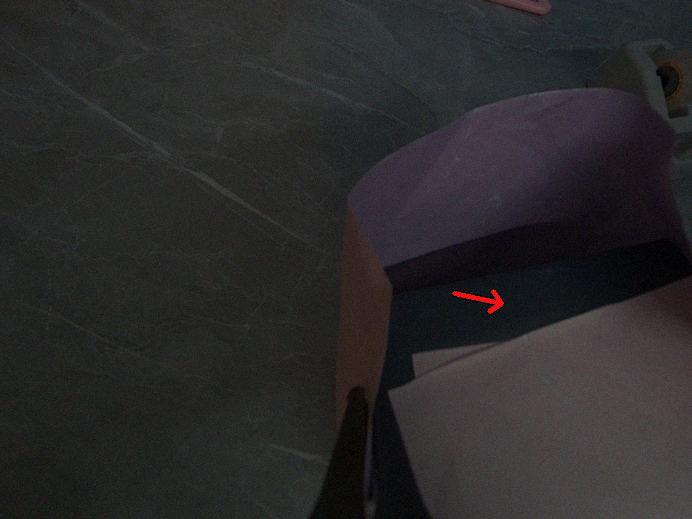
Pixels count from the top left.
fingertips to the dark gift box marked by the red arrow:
right 45mm, up 11mm, forward 28mm
